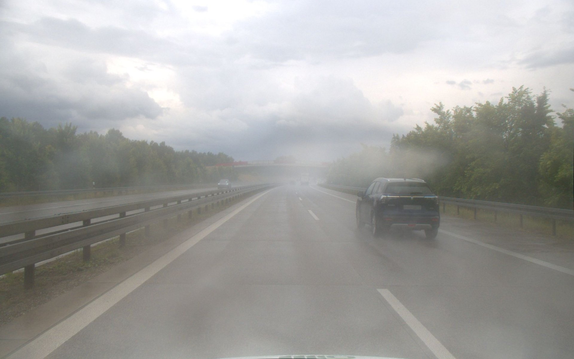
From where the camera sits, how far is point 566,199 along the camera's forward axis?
18438 millimetres

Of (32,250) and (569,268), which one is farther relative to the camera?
(569,268)

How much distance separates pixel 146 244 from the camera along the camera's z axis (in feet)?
36.6

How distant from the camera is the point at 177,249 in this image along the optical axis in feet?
33.8

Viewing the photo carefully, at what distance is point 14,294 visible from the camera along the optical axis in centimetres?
641

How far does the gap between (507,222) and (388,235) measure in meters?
8.32

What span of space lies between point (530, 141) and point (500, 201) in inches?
140

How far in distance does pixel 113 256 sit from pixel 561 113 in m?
16.0

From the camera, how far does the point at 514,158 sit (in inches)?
918

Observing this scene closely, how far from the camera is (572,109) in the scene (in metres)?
18.2

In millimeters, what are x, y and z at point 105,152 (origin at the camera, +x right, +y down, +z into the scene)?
(-19529, -2435, 50789)

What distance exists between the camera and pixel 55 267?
837 centimetres

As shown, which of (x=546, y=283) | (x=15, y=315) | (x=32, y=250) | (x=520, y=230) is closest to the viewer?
(x=15, y=315)

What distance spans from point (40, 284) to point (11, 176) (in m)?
33.2

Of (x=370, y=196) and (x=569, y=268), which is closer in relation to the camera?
(x=569, y=268)

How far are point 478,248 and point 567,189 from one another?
1164cm

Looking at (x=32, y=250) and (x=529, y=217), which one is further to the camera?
(x=529, y=217)

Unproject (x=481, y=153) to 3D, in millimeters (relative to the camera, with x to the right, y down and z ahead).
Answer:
(10215, -1165, 26021)

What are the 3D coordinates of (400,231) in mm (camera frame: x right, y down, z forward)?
(2482, 1187, 10981)

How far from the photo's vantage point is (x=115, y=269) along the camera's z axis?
8.22m

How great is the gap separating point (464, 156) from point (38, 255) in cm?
2607

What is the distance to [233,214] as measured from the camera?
21159 mm

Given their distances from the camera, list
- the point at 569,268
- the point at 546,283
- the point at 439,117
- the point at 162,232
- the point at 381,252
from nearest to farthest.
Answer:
the point at 546,283, the point at 569,268, the point at 381,252, the point at 162,232, the point at 439,117
